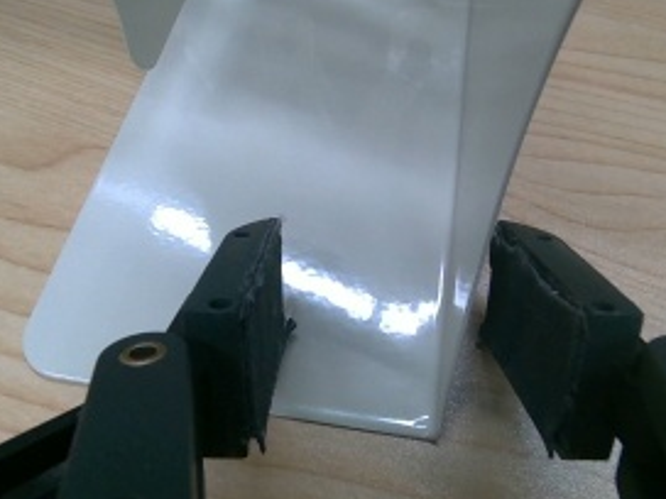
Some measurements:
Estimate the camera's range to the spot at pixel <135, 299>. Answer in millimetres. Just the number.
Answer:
115
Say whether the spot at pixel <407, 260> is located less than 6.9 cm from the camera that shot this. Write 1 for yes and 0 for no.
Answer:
0
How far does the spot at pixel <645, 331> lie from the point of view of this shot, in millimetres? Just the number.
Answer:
108
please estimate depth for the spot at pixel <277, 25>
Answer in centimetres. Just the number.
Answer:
15.7
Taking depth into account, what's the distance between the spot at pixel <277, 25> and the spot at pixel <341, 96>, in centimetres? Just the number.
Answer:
3.5
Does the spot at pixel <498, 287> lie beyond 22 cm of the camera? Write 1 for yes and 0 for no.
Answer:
0
